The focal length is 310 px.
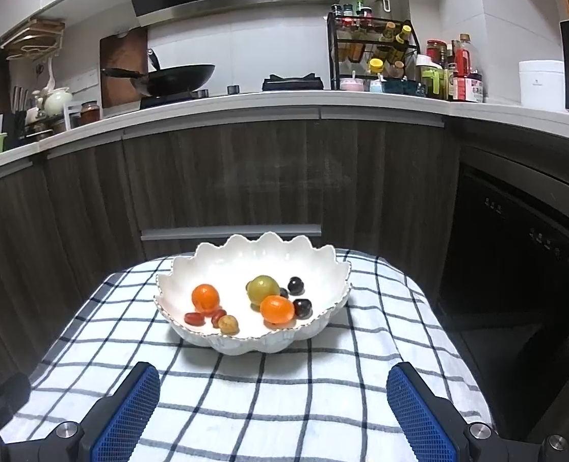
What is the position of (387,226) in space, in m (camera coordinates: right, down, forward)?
(0.307, -0.018, 0.906)

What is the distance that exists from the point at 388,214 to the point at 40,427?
92.9 cm

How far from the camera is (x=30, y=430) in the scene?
0.730ft

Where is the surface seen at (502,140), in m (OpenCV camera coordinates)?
(0.480, -0.218, 0.557)

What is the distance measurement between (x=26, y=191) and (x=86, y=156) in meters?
0.257

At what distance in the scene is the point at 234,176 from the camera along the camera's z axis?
876 mm

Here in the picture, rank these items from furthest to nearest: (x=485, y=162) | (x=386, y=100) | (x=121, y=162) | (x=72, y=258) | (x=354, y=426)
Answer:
1. (x=72, y=258)
2. (x=121, y=162)
3. (x=386, y=100)
4. (x=485, y=162)
5. (x=354, y=426)

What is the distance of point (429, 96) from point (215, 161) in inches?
29.00

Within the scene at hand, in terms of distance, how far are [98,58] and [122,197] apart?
920mm

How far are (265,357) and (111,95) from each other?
146.6cm

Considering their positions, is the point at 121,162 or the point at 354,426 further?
the point at 121,162

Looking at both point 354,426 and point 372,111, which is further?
point 372,111

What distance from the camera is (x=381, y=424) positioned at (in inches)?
10.27

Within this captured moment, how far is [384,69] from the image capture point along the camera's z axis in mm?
1032

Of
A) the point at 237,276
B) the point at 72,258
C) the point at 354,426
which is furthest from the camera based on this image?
the point at 72,258

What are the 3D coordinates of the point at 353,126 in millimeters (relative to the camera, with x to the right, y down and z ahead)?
(184, -285, 808)

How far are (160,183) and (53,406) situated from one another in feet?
2.380

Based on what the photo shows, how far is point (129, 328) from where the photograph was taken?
422 millimetres

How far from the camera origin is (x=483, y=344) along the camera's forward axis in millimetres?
647

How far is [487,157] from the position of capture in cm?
62.6

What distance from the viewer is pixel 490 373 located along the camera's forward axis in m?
0.588

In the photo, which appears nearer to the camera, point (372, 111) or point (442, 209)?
point (372, 111)

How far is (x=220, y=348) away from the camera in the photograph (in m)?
0.333
